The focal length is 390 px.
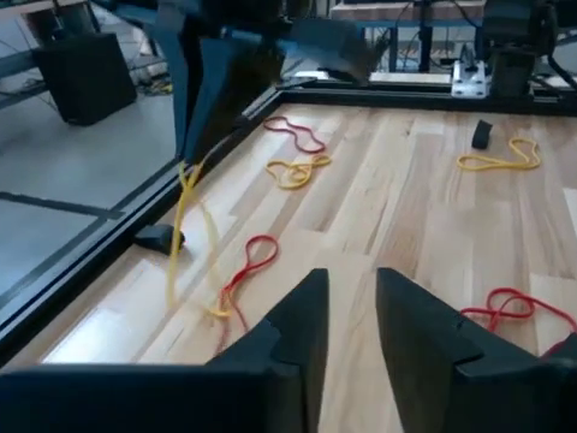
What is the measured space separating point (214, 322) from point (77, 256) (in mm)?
153

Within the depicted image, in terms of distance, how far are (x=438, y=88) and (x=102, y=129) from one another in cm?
307.7

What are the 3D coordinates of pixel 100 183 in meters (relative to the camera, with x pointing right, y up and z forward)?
(-1.122, 0.198, 2.431)

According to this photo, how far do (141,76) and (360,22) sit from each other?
9.765 ft

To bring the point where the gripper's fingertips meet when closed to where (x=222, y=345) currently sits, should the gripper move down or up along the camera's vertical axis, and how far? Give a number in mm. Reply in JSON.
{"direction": "down", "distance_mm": 74}

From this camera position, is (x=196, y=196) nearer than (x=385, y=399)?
No

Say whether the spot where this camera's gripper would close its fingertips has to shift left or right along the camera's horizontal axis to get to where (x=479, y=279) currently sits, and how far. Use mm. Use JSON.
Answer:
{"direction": "right", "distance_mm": 136}

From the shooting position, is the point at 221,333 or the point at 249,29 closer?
the point at 249,29

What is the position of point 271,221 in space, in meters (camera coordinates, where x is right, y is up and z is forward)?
(-0.017, -0.006, 0.404)

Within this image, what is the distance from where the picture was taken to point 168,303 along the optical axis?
32.9cm

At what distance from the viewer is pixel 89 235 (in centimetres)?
199.3

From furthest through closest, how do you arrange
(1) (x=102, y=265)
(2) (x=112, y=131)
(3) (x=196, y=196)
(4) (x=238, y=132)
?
(2) (x=112, y=131), (4) (x=238, y=132), (3) (x=196, y=196), (1) (x=102, y=265)

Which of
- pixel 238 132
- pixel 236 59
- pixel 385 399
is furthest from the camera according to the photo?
pixel 238 132

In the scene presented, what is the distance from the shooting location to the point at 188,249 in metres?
0.383

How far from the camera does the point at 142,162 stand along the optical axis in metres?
2.604

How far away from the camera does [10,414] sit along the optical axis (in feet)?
0.125

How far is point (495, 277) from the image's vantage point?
30.4 centimetres

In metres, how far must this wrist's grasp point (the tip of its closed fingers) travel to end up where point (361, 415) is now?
0.160

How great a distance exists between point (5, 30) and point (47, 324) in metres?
3.928

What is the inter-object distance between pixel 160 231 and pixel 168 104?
3384 millimetres

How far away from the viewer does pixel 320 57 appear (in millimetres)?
193

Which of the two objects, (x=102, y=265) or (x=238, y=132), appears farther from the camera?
(x=238, y=132)

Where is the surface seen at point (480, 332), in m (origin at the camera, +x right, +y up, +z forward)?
(0.034, -0.021, 0.066)

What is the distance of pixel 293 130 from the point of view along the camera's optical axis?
0.585 meters

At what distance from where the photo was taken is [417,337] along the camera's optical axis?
70 millimetres

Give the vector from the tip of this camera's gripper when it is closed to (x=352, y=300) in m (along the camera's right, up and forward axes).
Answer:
(0.032, -0.046, 0.197)

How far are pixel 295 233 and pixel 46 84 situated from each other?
139.24 inches
